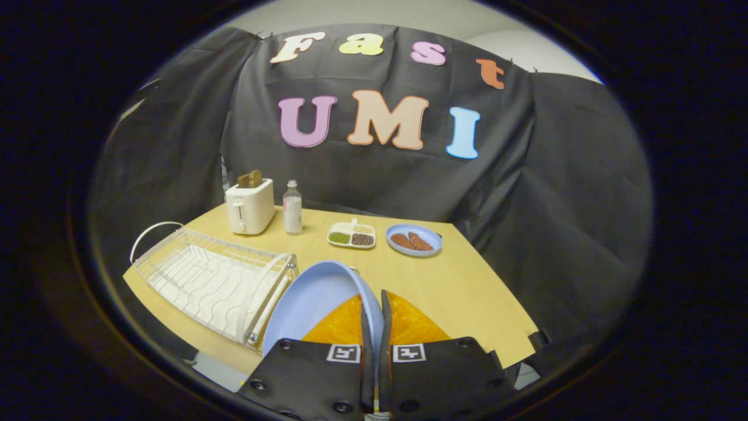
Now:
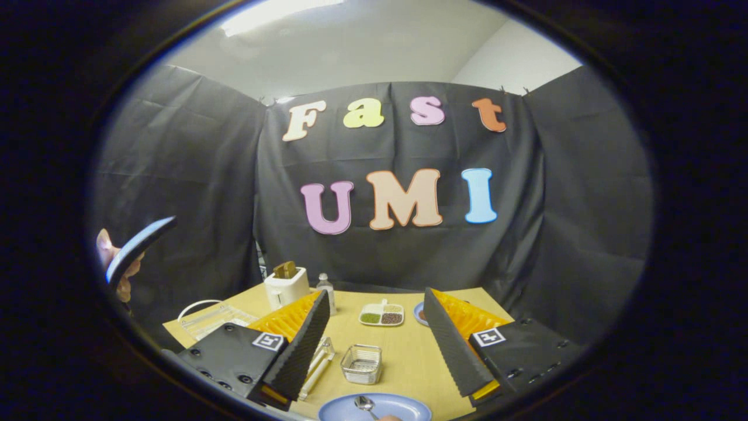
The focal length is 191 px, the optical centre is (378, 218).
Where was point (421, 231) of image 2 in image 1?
[399, 153]
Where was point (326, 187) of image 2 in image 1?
[307, 101]
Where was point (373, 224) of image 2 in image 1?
[350, 138]
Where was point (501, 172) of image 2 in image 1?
[490, 121]
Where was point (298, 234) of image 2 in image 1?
[268, 148]
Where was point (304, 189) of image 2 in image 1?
[282, 103]
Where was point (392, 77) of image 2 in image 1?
[401, 24]
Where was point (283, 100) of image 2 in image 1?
[280, 33]
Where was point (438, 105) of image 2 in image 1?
[441, 52]
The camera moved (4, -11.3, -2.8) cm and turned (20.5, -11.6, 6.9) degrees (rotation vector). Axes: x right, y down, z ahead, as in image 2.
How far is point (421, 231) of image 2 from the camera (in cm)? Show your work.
Match in image 1: (399, 153)
Lens distortion: too large to triangulate
Depth by eye ≈ 85.8 cm
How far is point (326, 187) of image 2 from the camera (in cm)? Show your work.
Match in image 1: (307, 101)
Lens distortion: too large to triangulate
Depth by eye ≈ 94.7 cm
